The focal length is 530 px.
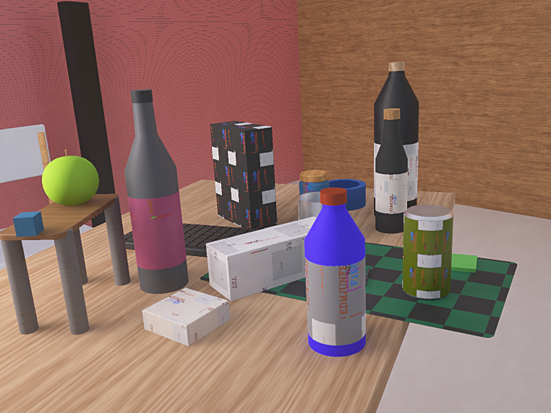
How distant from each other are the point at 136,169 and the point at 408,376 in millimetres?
1386

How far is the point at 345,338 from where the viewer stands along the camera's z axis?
0.610 m

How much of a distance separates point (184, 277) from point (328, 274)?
311 mm

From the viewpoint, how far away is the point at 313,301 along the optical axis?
24.12 inches

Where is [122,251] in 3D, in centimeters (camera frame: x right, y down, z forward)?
(-23.9, 7.1, 83.2)

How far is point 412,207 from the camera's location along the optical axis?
0.749 m

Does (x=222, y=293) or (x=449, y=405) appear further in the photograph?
(x=449, y=405)

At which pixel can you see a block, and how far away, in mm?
(28,224), 644 mm

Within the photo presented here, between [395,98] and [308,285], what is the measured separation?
540 millimetres

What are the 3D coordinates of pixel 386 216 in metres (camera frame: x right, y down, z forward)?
(0.209, 0.019, 1.003)

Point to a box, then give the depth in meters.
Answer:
(186, 316), 0.671 meters

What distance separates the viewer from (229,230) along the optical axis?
102.2 centimetres

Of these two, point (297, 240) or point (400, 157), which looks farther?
point (400, 157)

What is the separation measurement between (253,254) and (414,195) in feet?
1.478

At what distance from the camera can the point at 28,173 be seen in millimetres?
2155

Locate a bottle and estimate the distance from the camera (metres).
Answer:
(390, 177), 0.979 metres

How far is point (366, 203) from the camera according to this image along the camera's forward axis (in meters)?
1.213

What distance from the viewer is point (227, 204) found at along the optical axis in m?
1.129

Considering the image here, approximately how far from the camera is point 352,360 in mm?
608

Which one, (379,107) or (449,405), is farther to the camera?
(449,405)
